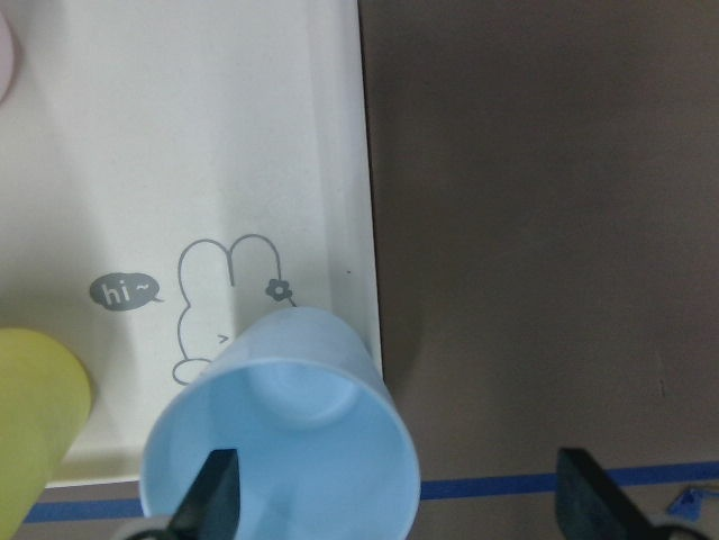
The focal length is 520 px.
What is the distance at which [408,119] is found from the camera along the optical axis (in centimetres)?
20.4

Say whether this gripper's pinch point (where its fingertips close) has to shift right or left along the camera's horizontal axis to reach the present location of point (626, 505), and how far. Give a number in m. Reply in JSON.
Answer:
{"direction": "right", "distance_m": 0.046}

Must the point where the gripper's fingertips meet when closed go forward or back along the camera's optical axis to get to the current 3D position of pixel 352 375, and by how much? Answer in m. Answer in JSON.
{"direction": "back", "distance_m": 0.020}

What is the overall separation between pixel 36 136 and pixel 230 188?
0.07m

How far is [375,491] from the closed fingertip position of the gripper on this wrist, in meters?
0.02

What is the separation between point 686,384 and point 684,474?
4.7 centimetres

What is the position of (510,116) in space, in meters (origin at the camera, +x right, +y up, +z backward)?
(0.058, 0.060, -0.205)

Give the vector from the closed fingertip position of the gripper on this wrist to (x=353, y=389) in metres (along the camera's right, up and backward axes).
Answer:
(-0.017, 0.007, -0.062)

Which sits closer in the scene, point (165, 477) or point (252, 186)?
point (165, 477)

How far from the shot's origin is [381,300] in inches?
8.66

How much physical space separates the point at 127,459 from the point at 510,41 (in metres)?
0.24

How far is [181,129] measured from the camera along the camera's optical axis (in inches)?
7.83

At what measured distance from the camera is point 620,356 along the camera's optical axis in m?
0.23

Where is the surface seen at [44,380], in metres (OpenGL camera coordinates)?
(-0.115, -0.040, -0.186)

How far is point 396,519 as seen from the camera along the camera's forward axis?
0.15 meters

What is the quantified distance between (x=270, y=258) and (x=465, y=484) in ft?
0.45

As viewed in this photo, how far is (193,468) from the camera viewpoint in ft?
0.55

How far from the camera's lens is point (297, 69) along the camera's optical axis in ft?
0.64

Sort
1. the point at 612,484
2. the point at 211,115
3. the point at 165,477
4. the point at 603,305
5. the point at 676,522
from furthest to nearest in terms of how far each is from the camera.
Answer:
1. the point at 676,522
2. the point at 603,305
3. the point at 211,115
4. the point at 165,477
5. the point at 612,484

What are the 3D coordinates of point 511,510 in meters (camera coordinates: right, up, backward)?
(0.070, -0.114, -0.246)

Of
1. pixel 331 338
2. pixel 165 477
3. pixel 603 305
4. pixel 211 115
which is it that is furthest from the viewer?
pixel 603 305

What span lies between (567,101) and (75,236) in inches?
7.94

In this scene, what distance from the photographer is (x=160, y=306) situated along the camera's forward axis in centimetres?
21.4

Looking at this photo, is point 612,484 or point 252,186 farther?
point 252,186

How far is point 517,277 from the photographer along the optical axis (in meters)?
0.22

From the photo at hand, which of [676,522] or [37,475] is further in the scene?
[676,522]

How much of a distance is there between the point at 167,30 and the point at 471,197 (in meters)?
0.13
